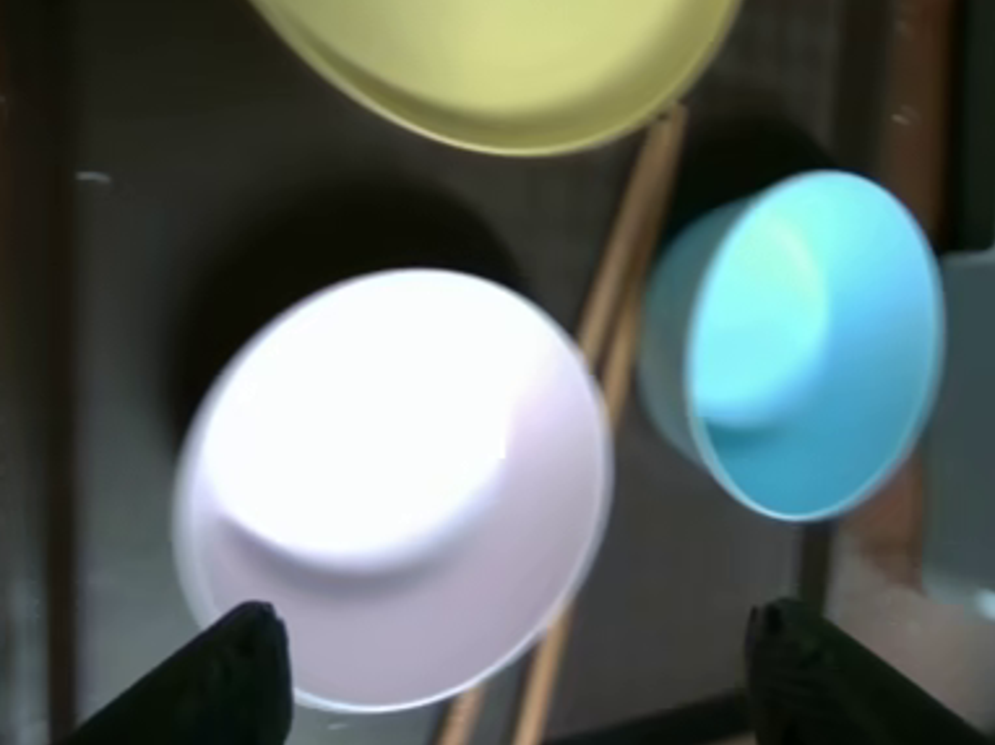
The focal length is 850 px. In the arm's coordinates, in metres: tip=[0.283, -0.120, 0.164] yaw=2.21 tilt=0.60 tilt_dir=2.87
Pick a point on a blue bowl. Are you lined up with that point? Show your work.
Blue bowl: at (793, 347)
Where the gripper would land, going straight down: (236, 409)
Gap right in the image ≈ 0.216 m
Gap up in the image ≈ 0.008 m
Image right, in the arm's axes = (cos(yaw), sin(yaw)) = (cos(2.21), sin(2.21)) = (-0.597, 0.803)
Image up, in the arm's axes = (-sin(yaw), cos(yaw)) = (-0.803, -0.597)
Move = gap right * image right + gap up * image up = 0.216 * (-0.597, 0.803) + 0.008 * (-0.803, -0.597) = (-0.135, 0.169) m
Target = tip + move = (0.283, -0.120) + (-0.135, 0.169) = (0.148, 0.049) m
Length of the move = sqrt((-0.135)^2 + 0.169^2) = 0.216 m
Lined up (within 0.02 m)? 0.216 >= 0.02, so no
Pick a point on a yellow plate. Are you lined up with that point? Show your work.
Yellow plate: at (509, 3)
Where the gripper would land, going straight down: (236, 409)
Gap right in the image ≈ 0.088 m
Gap up in the image ≈ 0.124 m
Image right, in the arm's axes = (cos(yaw), sin(yaw)) = (cos(2.21), sin(2.21)) = (-0.597, 0.803)
Image up, in the arm's axes = (-sin(yaw), cos(yaw)) = (-0.803, -0.597)
Move = gap right * image right + gap up * image up = 0.088 * (-0.597, 0.803) + 0.124 * (-0.803, -0.597) = (-0.152, -0.003) m
Target = tip + move = (0.283, -0.120) + (-0.152, -0.003) = (0.131, -0.123) m
Length of the move = sqrt((-0.152)^2 + (-0.003)^2) = 0.152 m
Lined up (within 0.02 m)? 0.152 >= 0.02, so no
